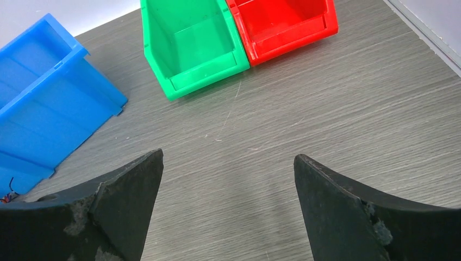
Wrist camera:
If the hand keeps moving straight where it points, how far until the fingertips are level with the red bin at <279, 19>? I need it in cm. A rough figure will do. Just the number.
29
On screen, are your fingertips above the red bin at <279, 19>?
no
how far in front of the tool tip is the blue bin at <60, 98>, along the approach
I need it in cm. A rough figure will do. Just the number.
14
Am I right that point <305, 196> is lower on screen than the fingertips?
yes
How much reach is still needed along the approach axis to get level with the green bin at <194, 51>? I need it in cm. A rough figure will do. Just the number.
27
